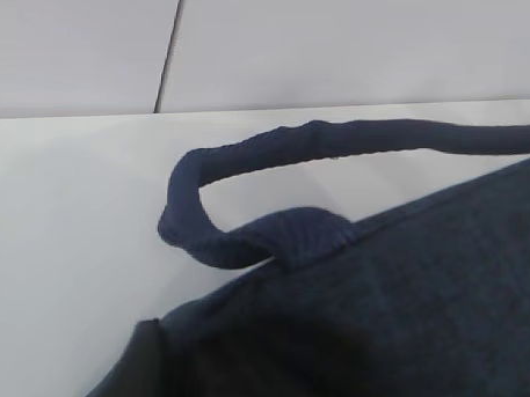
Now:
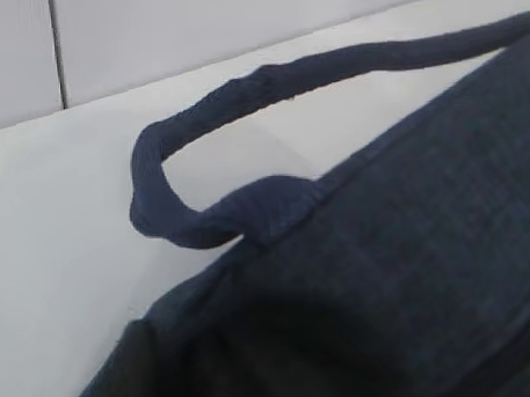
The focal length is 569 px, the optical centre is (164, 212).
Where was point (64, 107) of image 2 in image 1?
[155, 111]
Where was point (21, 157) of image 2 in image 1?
[106, 151]
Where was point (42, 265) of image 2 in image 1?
[102, 259]
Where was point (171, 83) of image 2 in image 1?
[264, 118]
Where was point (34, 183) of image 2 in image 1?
[112, 178]
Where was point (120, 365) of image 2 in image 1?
on the gripper
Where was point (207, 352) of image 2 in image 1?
on the gripper
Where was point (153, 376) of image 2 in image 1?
on the gripper
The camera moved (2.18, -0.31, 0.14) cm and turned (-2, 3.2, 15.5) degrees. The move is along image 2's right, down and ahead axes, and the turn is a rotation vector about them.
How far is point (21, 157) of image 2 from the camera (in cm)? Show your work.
In image 1: (106, 151)
Lens distortion: small
Corrected for the turn = (106, 151) rotated by (2, -3.2, -15.5) degrees = (57, 153)
Disparity in x = 57 - 21 = 36 px
Pixels from centre = 57 - 164 = -107 px
Depth = (focal length · move right - pixels from centre · move ahead) / disparity = (569 · 2.18 - (-107) · 0.14) / 36 = (1240.42 - (-14.98)) / 36 = 1255.4 / 36 = 34.9 cm
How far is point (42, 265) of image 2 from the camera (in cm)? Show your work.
In image 1: (102, 259)
Lens distortion: small
Corrected for the turn = (102, 259) rotated by (2, -3.2, -15.5) degrees = (82, 259)
Disparity in x = 82 - 42 = 40 px
Pixels from centre = 82 - 164 = -82 px
Depth = (focal length · move right - pixels from centre · move ahead) / disparity = (569 · 2.18 - (-82) · 0.14) / 40 = (1240.42 - (-11.48)) / 40 = 1251.9 / 40 = 31.3 cm
